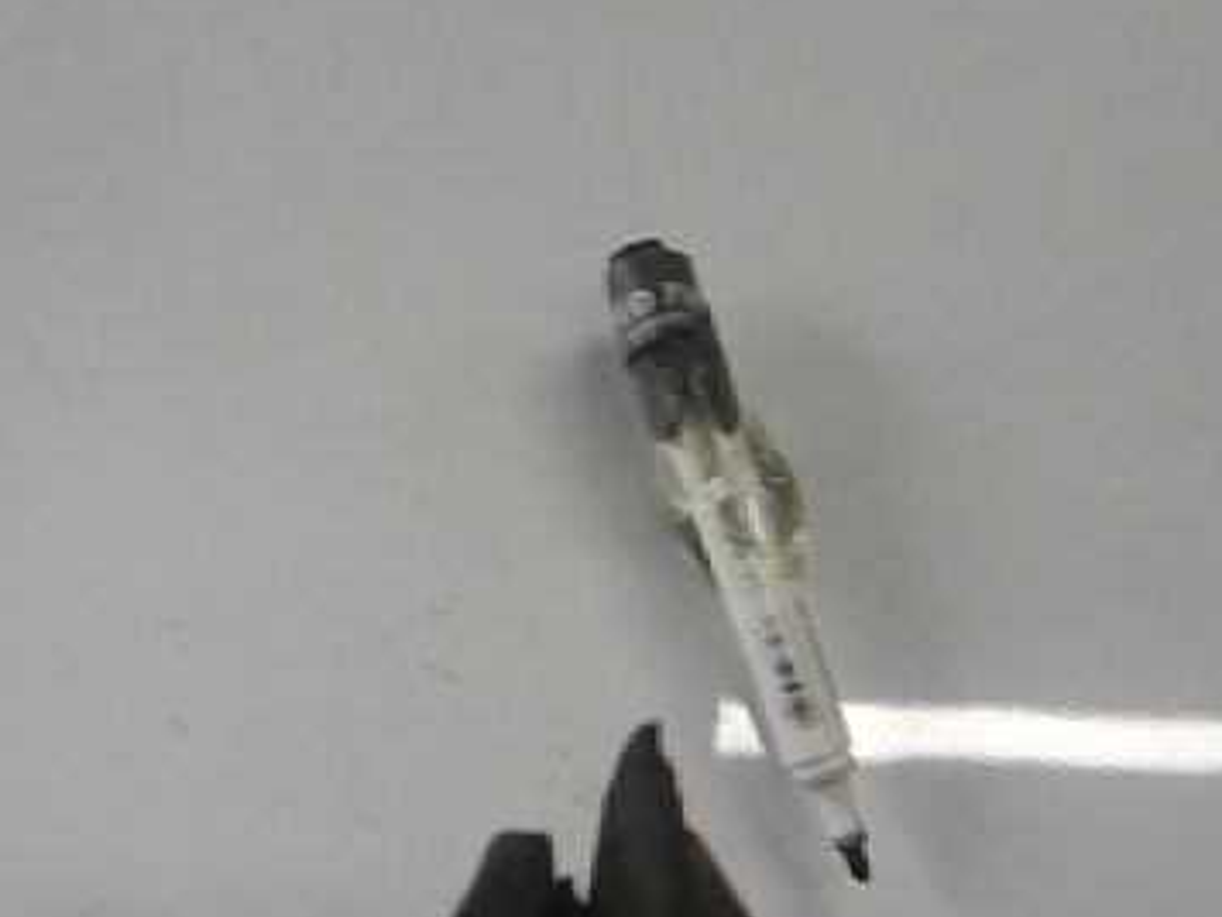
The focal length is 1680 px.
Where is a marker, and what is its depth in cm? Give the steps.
Location: (725, 472)
Endpoints: (628, 246), (850, 775)
Size in pixels = √((850 - 628)² + (775 - 246)²) = 574 px
True size ≈ 11.7 cm
Distance = focal length × true size / size in pixels = 1680 × 11.7 / 574 = 34.2 cm
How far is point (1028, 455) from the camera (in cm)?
37.0
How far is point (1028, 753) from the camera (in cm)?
36.0
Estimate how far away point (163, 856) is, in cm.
35.5
